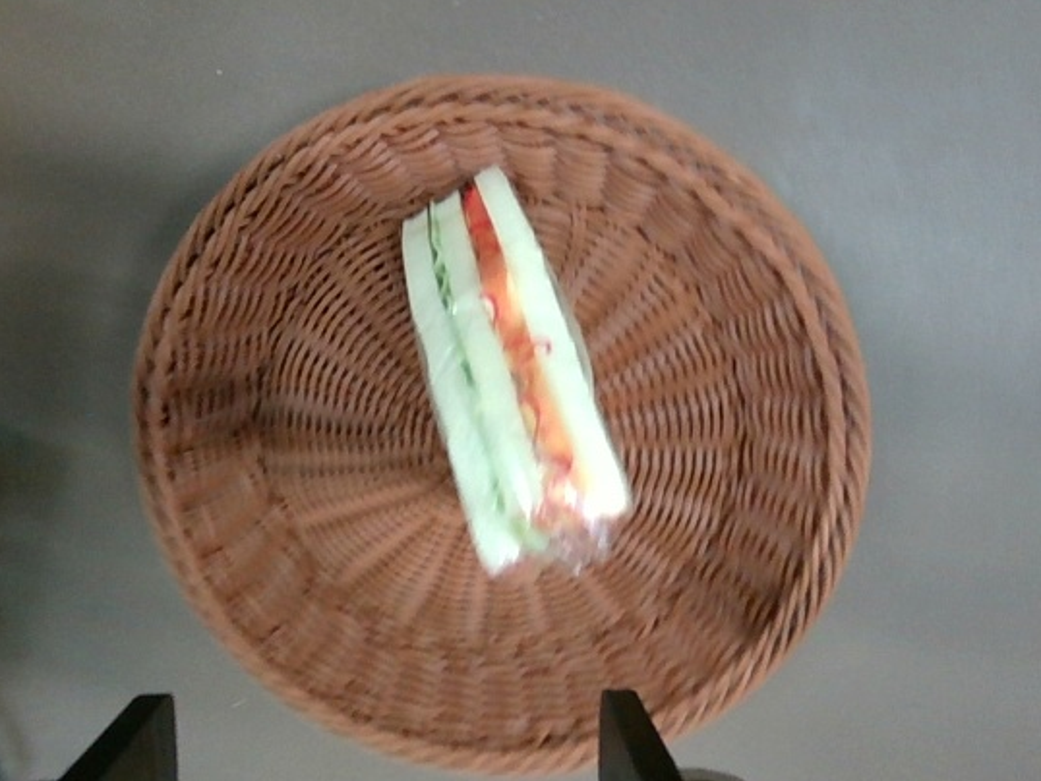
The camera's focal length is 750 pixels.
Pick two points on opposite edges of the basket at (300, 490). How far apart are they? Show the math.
Real size ≈ 28.9 cm
Edge pixels: (160, 535), (844, 307)
Size in pixels = √((844 − 160)² + (535 − 307)²) = 721 px
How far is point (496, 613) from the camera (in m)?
0.363
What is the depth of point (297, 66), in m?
0.312
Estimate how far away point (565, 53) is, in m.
0.302
